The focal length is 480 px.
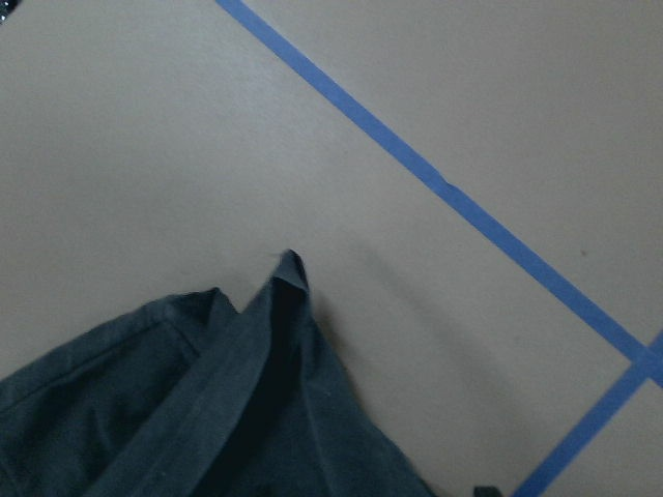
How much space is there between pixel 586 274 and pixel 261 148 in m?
0.18

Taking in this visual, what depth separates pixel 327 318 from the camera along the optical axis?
251mm

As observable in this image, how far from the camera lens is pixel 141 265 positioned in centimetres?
26.4

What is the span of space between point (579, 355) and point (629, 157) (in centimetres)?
10.4

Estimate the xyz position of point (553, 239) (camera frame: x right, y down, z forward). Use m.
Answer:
(0.112, -0.004, 0.244)

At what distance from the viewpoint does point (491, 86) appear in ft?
0.84

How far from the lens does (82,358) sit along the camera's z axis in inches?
10.00

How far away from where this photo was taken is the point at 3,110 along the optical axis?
0.29 m

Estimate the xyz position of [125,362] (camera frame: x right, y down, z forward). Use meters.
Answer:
(-0.108, 0.061, 0.250)

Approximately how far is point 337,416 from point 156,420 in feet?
0.30

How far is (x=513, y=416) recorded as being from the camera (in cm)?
23.5

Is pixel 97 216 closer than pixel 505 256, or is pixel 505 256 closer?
pixel 505 256

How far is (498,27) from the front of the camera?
0.854 ft

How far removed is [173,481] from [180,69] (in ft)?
0.72

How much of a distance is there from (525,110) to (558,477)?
0.18m

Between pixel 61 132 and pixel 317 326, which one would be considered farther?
pixel 61 132

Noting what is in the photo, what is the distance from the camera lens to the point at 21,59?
28.9 centimetres

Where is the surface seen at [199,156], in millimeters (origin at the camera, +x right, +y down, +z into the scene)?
(-75, -51, 269)

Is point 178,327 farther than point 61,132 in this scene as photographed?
No

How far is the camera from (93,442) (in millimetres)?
248

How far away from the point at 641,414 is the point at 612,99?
159 millimetres
